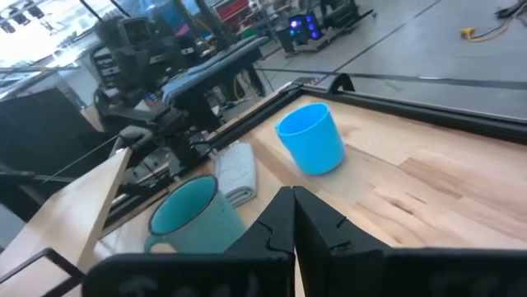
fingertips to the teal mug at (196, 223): 0.249 meters
